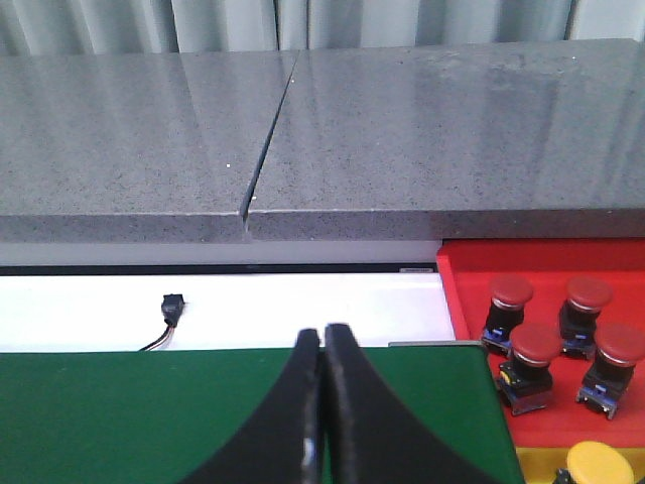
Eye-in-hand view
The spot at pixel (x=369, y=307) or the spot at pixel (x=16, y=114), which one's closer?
spot at pixel (x=369, y=307)

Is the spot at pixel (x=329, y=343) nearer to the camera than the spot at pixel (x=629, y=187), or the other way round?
spot at pixel (x=329, y=343)

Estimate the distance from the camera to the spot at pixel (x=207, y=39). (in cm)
106.0

